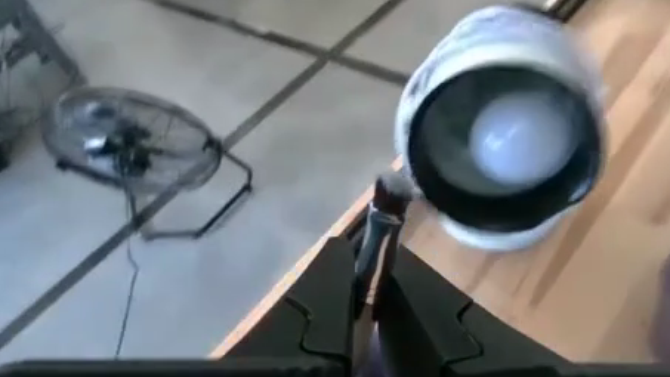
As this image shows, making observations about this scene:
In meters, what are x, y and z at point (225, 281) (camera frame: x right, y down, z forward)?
(-0.353, 0.299, 1.529)

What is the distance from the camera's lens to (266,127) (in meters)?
2.015

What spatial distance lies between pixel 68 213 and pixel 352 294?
219.3cm

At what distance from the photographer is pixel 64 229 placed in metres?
1.906

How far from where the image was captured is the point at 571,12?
568 millimetres

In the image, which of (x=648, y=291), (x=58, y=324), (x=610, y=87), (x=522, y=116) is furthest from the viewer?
(x=58, y=324)

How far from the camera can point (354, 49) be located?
88.68 inches

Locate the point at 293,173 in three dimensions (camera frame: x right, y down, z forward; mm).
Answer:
(-156, -55, 1784)

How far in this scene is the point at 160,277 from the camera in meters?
1.607

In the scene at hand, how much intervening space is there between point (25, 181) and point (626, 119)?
2.466 meters

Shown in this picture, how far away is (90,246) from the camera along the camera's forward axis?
5.888ft

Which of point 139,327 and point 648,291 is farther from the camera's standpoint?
point 139,327

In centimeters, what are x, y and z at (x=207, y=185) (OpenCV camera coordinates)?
(-49.9, -1.1, 186.3)

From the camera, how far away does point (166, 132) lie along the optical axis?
150.1 cm

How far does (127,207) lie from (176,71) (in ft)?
3.129

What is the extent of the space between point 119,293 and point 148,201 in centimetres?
40.9

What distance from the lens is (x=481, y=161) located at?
30.9 cm

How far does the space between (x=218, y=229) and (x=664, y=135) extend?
1460mm

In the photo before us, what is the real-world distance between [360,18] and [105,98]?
1443 mm

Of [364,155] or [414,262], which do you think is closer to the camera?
[414,262]

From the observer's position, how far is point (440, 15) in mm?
2259

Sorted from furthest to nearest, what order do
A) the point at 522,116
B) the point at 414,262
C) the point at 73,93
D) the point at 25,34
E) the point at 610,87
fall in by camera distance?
the point at 25,34 → the point at 73,93 → the point at 610,87 → the point at 522,116 → the point at 414,262
